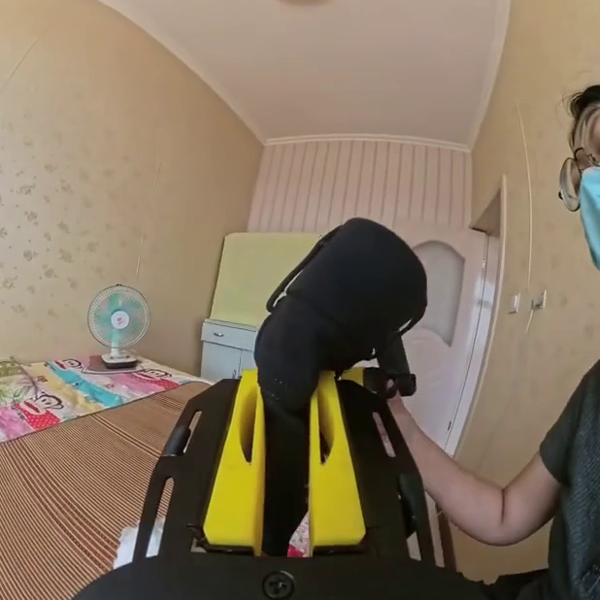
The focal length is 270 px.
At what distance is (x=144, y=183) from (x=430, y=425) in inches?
117.23

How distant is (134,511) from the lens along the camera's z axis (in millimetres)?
389

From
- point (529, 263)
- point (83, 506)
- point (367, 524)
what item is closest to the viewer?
point (367, 524)

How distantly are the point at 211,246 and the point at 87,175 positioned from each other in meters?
1.26

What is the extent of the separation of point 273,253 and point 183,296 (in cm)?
84.9

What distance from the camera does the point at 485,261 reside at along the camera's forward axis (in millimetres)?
2177

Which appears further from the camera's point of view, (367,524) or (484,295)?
(484,295)

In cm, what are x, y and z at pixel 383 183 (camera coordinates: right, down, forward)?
(79.8, -117.0, 259.3)

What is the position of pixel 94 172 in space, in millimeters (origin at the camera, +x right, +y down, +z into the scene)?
(-1210, -867, 1349)

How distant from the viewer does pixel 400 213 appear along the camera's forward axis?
2.50 m

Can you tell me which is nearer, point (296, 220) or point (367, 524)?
point (367, 524)

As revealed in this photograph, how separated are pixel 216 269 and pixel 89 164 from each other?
1.46 metres

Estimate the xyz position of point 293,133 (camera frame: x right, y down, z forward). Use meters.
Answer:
(-0.058, -1.865, 2.847)

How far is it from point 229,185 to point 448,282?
217.4cm

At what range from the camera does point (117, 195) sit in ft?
5.05

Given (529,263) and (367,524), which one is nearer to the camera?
(367,524)

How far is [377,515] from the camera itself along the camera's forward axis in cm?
5.3

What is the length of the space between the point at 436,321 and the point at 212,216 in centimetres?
216.7

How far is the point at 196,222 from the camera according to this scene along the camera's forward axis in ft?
7.34

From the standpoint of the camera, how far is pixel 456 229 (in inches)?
90.82

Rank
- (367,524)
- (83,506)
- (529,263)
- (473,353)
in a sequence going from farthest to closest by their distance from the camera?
(473,353)
(529,263)
(83,506)
(367,524)

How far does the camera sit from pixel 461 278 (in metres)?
2.23

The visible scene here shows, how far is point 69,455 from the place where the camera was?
497 millimetres
